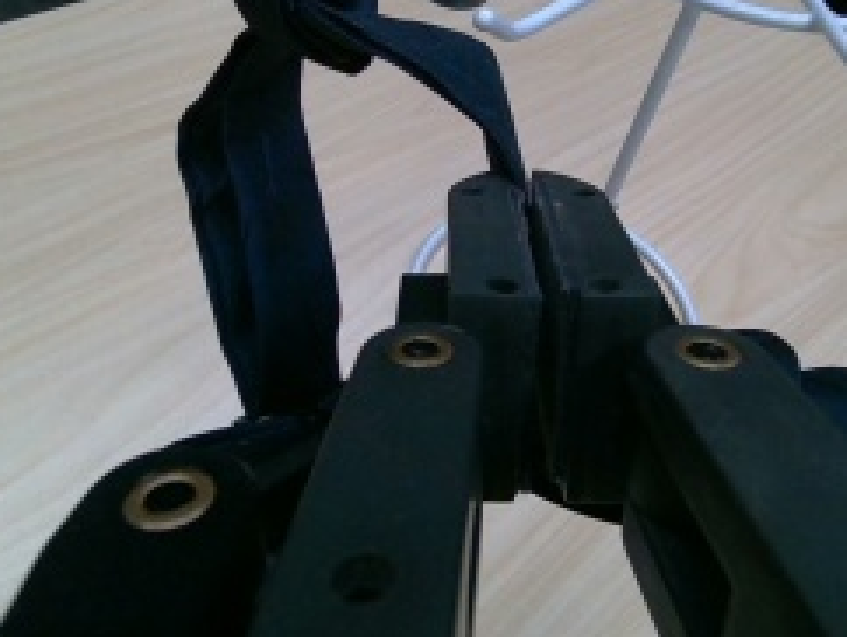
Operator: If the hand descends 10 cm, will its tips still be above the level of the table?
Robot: yes
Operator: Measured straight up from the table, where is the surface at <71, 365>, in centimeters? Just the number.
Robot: 0.0
